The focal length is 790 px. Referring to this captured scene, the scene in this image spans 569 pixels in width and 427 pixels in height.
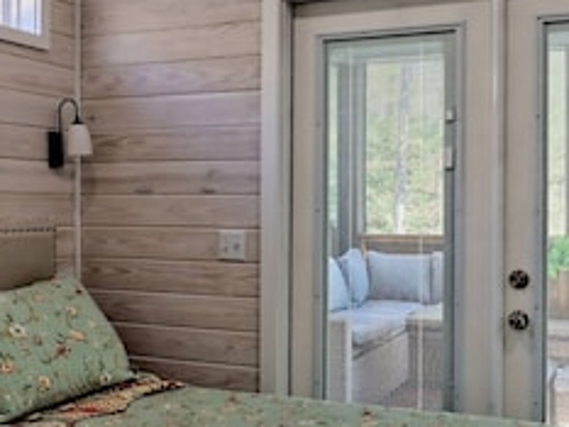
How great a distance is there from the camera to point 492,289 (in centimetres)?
249

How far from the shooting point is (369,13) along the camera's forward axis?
8.81ft

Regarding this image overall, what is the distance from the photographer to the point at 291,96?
2.83 m

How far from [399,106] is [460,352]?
86 cm

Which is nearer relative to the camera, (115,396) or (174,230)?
(115,396)

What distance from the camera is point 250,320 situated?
2824mm

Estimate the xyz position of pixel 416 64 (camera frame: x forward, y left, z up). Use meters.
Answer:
(2.63, -0.45, 0.51)

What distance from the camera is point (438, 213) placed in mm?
2596

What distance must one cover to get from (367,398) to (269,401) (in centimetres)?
50

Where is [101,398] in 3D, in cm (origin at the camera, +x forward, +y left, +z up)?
(244, 54, -56)

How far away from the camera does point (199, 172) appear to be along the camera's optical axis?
291 centimetres

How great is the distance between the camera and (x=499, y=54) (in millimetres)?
2462

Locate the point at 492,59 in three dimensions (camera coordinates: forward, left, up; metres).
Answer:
(2.47, -0.67, 0.50)

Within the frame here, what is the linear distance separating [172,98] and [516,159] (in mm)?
1279

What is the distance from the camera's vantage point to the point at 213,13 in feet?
9.42

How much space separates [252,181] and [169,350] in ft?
2.35

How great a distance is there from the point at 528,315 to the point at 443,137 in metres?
0.64

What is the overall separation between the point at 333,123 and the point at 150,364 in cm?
114

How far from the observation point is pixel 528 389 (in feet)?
8.10
